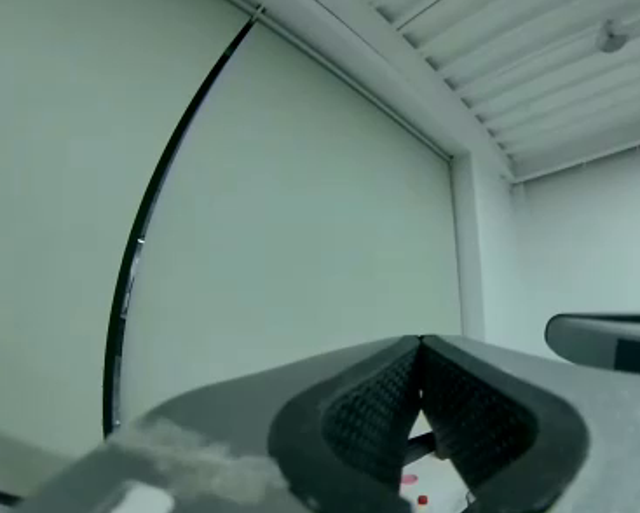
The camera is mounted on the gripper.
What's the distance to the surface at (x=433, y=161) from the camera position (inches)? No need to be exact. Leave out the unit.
74
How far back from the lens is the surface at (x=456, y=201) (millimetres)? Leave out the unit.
1880
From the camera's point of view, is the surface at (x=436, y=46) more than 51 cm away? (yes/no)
yes
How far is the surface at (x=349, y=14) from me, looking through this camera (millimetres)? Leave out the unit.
1087
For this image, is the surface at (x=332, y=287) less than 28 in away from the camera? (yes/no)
no
